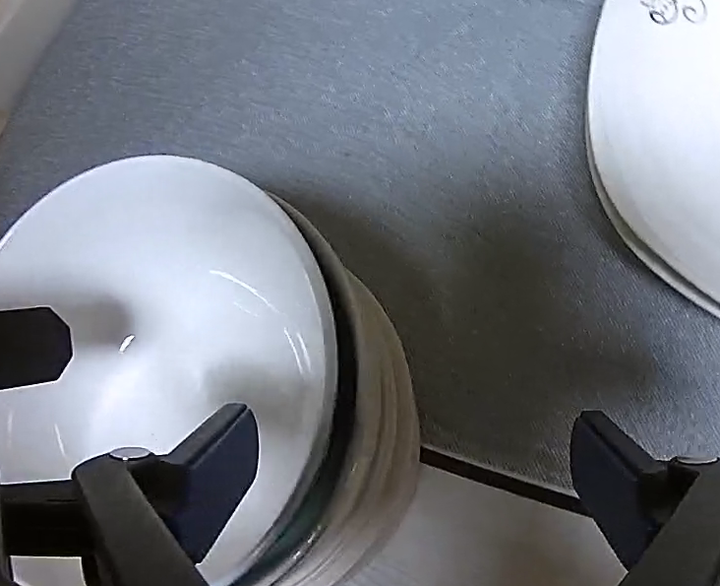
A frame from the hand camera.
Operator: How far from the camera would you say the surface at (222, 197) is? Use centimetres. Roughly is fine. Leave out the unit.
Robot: 18
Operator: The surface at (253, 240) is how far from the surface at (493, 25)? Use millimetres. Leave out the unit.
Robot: 182
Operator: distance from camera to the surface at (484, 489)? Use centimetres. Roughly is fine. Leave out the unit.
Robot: 23
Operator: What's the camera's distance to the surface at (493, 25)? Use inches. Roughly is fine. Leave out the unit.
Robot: 12
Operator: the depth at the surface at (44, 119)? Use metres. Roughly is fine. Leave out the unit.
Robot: 0.34
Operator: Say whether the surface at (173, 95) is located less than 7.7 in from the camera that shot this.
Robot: No
